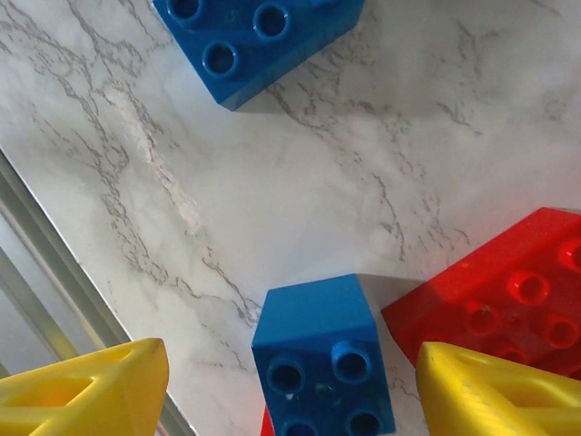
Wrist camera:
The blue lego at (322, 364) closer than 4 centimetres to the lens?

No.

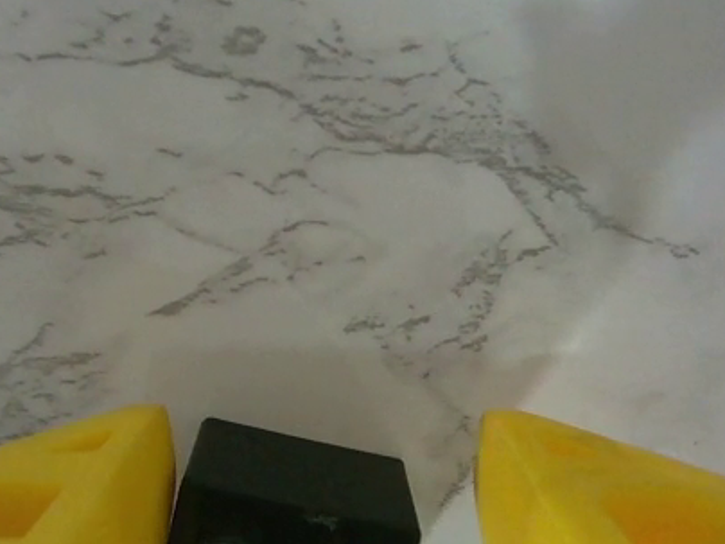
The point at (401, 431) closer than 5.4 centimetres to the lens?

No.

